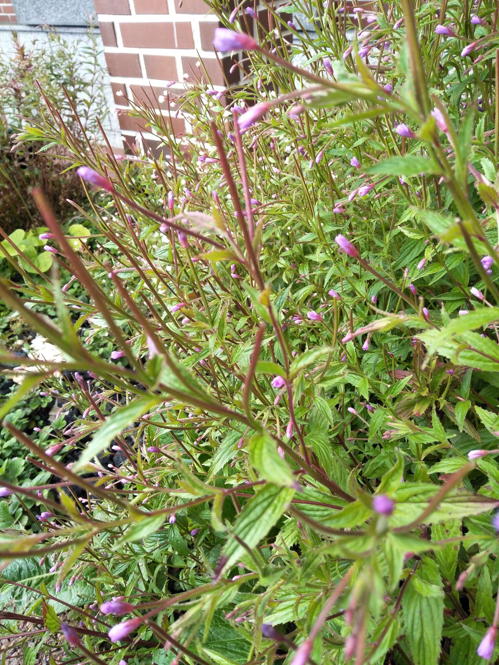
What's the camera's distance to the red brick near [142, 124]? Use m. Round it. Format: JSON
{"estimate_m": 1.7}
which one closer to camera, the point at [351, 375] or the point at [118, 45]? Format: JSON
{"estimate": "point at [351, 375]"}
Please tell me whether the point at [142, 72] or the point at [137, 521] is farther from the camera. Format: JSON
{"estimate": "point at [142, 72]"}
